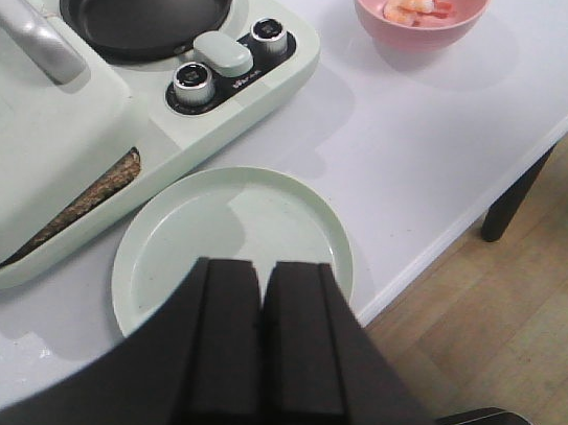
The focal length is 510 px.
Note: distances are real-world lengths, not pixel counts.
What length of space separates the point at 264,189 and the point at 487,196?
192 mm

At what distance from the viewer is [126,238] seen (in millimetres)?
405

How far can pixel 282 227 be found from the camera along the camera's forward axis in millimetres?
427

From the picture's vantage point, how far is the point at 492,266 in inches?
50.59

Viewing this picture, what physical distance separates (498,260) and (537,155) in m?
0.891

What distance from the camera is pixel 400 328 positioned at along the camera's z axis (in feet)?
4.006

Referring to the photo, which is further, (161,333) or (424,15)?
(424,15)

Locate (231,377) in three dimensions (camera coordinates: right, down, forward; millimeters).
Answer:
(-8, 25, 78)

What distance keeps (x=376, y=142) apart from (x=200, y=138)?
6.61 inches

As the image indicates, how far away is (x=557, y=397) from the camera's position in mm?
1141

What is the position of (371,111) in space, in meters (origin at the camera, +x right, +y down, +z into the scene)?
(0.085, -0.099, 0.497)

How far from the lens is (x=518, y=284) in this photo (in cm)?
126.2

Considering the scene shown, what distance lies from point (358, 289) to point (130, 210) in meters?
0.191

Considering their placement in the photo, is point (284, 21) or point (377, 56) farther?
point (377, 56)

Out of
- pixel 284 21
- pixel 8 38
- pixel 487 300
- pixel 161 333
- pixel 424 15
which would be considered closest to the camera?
pixel 161 333

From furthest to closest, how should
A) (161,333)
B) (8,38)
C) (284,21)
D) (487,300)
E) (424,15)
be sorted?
(487,300), (424,15), (284,21), (8,38), (161,333)

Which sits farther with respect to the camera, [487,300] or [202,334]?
[487,300]

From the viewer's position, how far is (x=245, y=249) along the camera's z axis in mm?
417

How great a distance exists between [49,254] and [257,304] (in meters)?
0.322

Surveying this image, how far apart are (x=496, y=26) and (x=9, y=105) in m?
0.482

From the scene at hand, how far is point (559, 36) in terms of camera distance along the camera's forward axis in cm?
54.3

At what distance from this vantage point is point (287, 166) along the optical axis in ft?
1.527

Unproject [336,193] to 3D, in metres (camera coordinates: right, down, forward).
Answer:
(0.046, -0.017, 0.450)
